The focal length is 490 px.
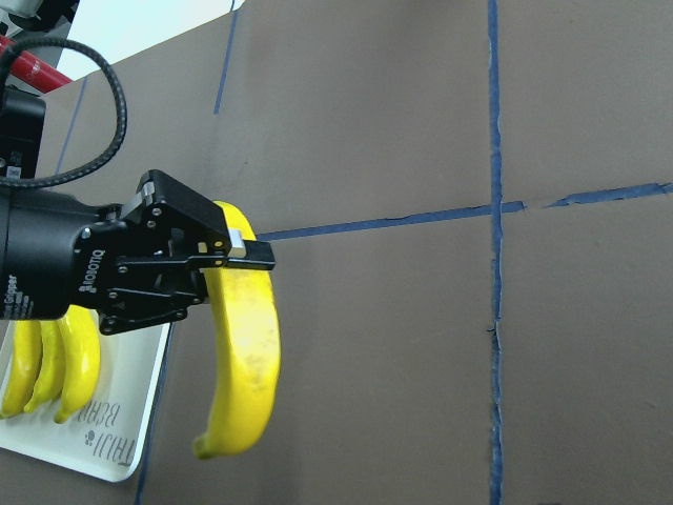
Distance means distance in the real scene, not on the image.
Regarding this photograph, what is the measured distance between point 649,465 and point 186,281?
0.339 meters

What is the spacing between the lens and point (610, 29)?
0.445 m

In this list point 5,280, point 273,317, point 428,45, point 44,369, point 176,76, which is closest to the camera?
point 5,280

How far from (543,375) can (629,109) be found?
0.237 metres

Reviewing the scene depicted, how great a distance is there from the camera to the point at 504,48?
0.497 meters

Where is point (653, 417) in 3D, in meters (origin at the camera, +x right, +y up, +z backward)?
(0.221, -0.116, -0.339)

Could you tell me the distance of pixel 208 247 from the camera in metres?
0.305

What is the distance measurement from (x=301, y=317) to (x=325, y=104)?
0.266 metres

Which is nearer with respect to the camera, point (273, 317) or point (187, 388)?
point (273, 317)

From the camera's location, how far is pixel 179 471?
1.765 feet

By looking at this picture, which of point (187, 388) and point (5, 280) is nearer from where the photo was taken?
point (5, 280)

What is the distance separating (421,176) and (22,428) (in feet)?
2.217

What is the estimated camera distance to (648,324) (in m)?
0.358

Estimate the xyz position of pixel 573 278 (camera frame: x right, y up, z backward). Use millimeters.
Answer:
(191, -22, -394)

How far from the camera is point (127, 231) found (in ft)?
0.928

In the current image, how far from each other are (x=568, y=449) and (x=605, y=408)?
41mm

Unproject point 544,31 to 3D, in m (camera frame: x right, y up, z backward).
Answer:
(0.204, 0.217, -0.479)

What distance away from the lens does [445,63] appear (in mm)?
528

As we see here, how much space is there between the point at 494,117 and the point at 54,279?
1.320 ft

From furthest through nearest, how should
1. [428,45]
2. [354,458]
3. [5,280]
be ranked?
[428,45] → [354,458] → [5,280]

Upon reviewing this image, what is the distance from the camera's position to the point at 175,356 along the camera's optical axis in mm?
599

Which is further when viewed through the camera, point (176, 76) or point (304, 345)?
point (176, 76)

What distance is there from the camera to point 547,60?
0.467 metres
